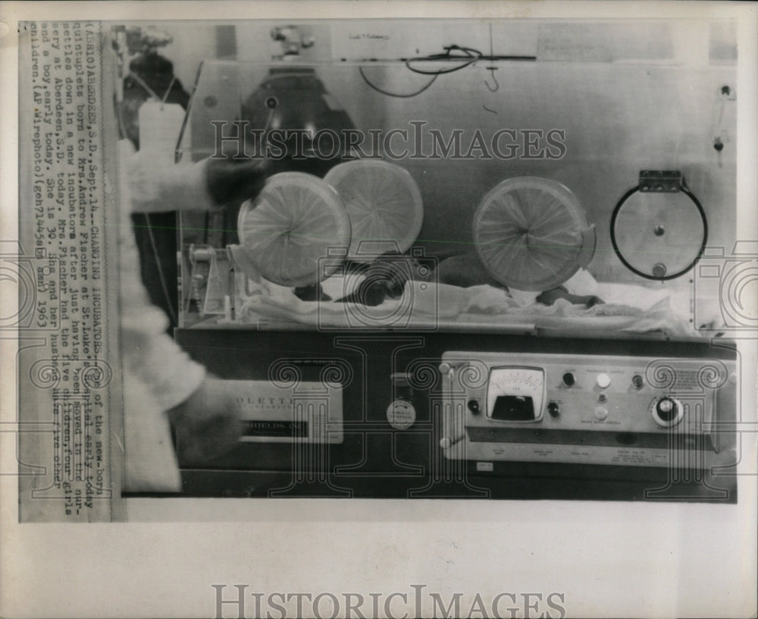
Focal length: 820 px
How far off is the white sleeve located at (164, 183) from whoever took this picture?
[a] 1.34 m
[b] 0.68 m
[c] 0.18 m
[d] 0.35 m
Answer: [a]
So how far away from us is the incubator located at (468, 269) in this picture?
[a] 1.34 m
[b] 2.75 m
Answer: [a]
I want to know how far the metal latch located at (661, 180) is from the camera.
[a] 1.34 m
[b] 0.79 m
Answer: [a]
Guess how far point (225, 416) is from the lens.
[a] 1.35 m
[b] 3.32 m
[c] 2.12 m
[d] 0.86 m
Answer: [a]
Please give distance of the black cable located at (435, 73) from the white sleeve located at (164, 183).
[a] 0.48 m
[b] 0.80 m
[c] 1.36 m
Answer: [a]
